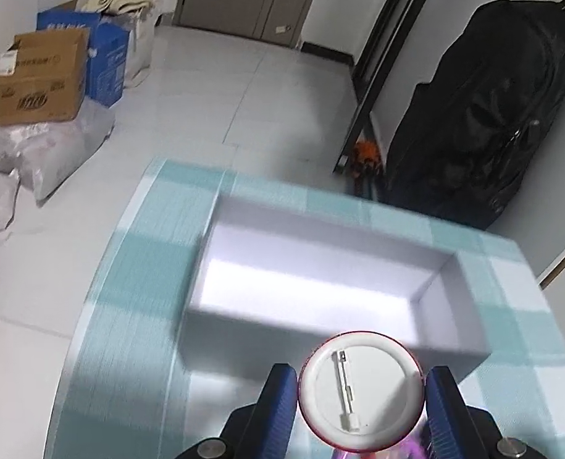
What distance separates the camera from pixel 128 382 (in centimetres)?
19.9

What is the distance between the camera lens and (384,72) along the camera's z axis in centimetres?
105.2

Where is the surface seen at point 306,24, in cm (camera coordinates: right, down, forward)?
(9.3, -133.2, 221.2)

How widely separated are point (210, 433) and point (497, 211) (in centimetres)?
51.1

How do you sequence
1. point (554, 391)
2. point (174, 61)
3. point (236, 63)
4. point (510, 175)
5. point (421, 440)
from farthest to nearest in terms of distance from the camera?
point (236, 63) > point (174, 61) > point (510, 175) > point (554, 391) > point (421, 440)

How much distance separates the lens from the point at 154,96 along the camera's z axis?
4.578 ft

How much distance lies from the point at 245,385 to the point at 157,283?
9.5 centimetres

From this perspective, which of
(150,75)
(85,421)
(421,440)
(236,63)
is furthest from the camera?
(236,63)

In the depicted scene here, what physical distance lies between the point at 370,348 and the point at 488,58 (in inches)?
20.64

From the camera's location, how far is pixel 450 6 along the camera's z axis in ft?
3.13

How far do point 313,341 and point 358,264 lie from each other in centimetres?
10.8

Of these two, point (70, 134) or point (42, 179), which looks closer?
point (42, 179)

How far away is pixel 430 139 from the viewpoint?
567 millimetres

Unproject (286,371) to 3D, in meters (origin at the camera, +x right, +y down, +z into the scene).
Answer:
(0.000, 0.043, 0.110)

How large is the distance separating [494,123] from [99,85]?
3.803 ft

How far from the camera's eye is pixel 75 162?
3.083 ft

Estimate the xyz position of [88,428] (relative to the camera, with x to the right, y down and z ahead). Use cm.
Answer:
(-11.4, 10.2, 17.1)

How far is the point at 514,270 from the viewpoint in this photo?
1.241ft

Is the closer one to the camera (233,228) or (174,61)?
(233,228)

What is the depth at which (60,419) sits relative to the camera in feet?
0.55

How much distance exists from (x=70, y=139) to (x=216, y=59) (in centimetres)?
117.2

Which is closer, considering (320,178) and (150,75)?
(320,178)

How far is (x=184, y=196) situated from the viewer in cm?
33.6
